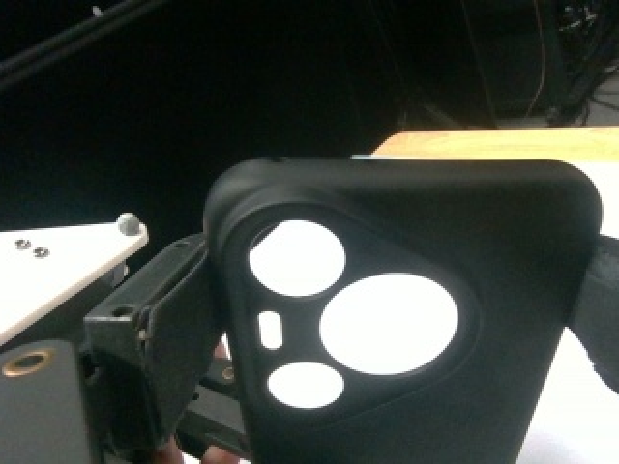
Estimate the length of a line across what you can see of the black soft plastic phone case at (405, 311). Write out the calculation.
Real span ≈ 7.3 cm
Edges: (219, 311), (569, 311)
Span in pixels = 569 - 219 = 350 px
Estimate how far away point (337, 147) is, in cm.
144.5
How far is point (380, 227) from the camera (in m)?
0.08
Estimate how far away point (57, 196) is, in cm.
83.5
